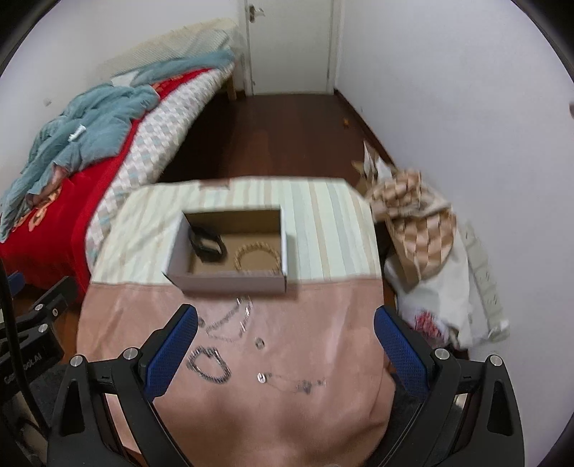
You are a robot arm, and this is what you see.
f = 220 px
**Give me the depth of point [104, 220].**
40.8 cm

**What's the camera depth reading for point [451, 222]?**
59.8 cm

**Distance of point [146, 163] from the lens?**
55.4 cm

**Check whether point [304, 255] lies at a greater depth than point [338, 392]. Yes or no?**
yes

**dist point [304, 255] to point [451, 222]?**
58.0 cm

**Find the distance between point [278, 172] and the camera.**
119.5 cm

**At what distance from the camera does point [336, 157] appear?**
128.7 cm

